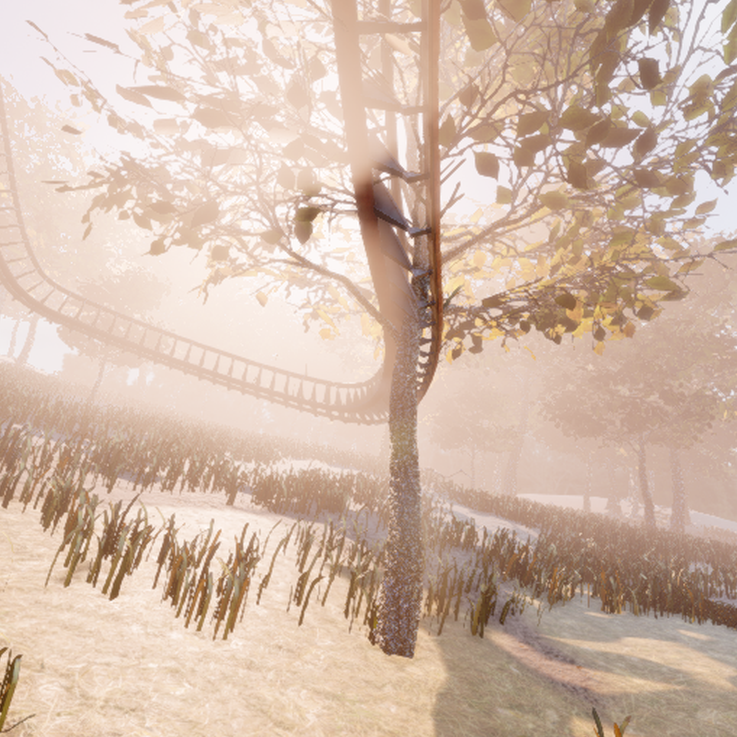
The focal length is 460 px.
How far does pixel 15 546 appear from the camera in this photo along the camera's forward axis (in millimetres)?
8783

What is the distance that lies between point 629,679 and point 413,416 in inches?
259

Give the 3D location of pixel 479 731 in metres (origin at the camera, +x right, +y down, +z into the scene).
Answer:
(1.54, 4.97, 6.51)

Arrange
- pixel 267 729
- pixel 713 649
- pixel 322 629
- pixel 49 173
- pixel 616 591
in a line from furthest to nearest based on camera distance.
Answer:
pixel 49 173 → pixel 616 591 → pixel 713 649 → pixel 322 629 → pixel 267 729

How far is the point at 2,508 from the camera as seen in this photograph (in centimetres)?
1044

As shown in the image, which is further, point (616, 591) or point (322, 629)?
point (616, 591)

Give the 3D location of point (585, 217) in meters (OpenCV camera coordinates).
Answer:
(5.76, -4.01, 12.07)

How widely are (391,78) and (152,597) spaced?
9813 mm

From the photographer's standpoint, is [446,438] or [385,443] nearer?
[385,443]

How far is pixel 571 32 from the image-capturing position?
11461 millimetres

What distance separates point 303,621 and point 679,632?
455 inches

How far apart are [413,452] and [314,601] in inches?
144

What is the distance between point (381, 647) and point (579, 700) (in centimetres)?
345

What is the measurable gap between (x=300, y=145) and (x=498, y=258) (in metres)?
10.6

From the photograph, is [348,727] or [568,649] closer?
[348,727]

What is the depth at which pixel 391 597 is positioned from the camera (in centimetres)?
855

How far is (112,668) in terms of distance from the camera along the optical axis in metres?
6.02

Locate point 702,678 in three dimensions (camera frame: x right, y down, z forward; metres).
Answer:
(6.93, 6.39, 9.73)

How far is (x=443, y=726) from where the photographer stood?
6470 millimetres

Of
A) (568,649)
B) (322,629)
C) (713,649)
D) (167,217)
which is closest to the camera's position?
(322,629)

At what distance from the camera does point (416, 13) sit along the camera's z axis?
28.0 feet

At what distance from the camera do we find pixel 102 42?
752 centimetres

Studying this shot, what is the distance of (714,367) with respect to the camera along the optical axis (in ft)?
147
